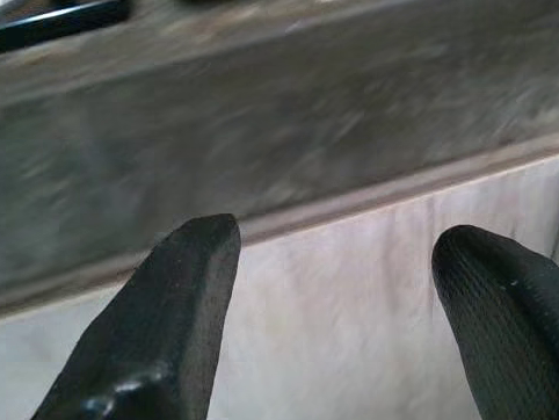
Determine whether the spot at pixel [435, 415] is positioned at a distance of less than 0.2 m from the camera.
nope
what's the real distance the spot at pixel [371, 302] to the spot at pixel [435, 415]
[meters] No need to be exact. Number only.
0.17
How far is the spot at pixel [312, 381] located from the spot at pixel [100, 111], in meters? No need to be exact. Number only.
0.20
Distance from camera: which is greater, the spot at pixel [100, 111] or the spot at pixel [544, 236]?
spot at pixel [544, 236]
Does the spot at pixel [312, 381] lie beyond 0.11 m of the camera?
yep
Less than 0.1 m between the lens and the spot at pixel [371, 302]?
nope
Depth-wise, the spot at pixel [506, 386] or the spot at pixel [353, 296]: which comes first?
spot at pixel [506, 386]
